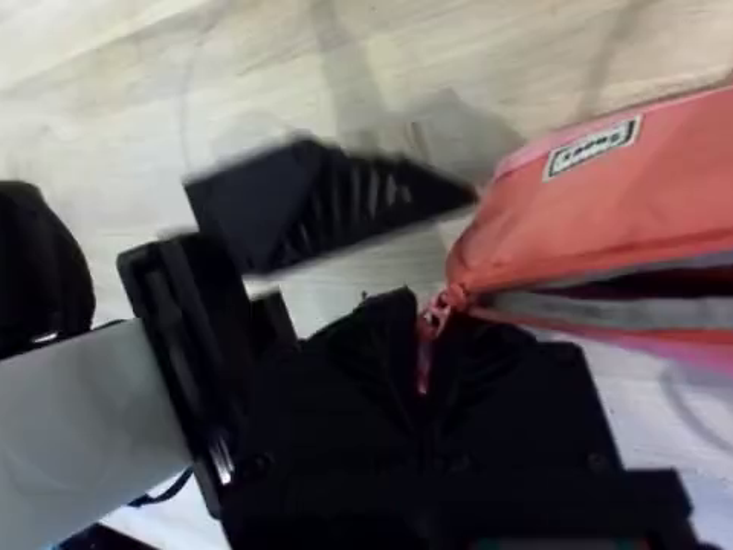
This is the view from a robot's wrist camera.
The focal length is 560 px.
Can you see whether point (96,506) or point (196,378) is farther from the camera?
Point (196,378)
Guess how far point (12,397) is from the lens. (in metres) A rough figure will do.
0.16 meters
How far back from the lens is point (202,161)? (in metres) A rough figure will do.
0.40 meters
Nearer to camera: point (501,162), or point (255,81)?
Point (501,162)
What distance is point (469,122) from the camera at? (in metres) A rough figure will do.
0.27 meters
how far point (255,81) from point (501,162)
(in metres) A rough figure will do.
0.17 meters
Next, the distance between point (202,161) and point (469,122). (in metres) A rough figure will do.
0.21 meters
